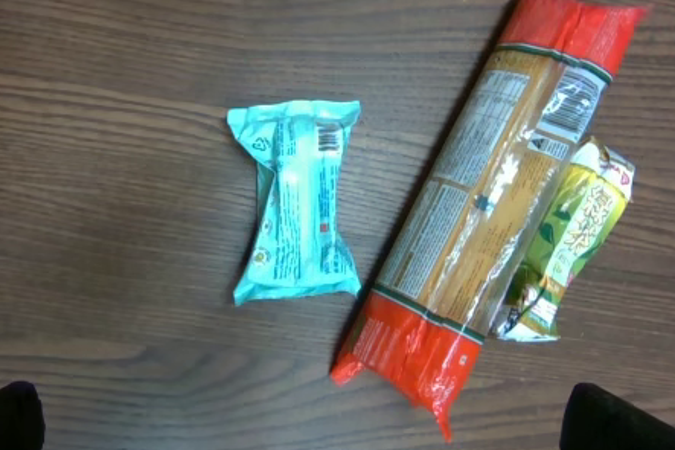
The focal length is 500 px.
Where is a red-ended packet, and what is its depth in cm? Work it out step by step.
Position in the image: (433, 301)
Endpoints: (398, 388), (576, 0)
Apparent size = √((576 − 398)² + (388 − 0)²) = 427 px
Real size ≈ 26.6 cm
Depth = focal length × real size ÷ apparent size = 500 × 26.6 ÷ 427 = 31.1 cm
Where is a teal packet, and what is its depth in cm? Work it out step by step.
Position in the image: (294, 133)
Endpoints: (293, 101), (300, 296)
Apparent size = √((300 − 293)² + (296 − 101)²) = 195 px
Real size ≈ 12.4 cm
Depth = focal length × real size ÷ apparent size = 500 × 12.4 ÷ 195 = 31.8 cm
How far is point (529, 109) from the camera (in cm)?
30.5
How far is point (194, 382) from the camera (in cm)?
33.0
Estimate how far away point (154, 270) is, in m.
0.325
